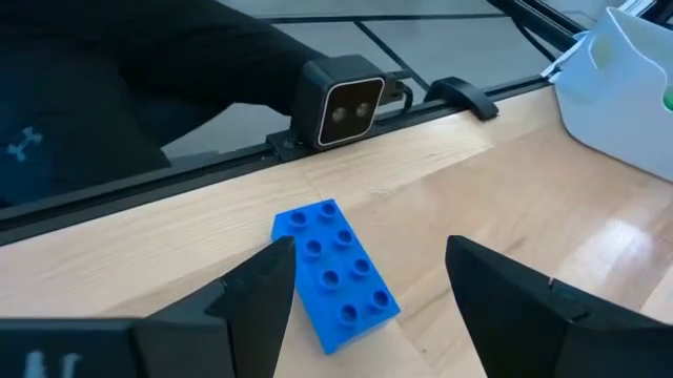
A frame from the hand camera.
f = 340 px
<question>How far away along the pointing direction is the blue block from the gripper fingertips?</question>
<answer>28 millimeters</answer>
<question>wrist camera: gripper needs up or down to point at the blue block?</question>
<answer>down</answer>
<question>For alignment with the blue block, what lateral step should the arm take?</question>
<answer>left 7 millimeters</answer>
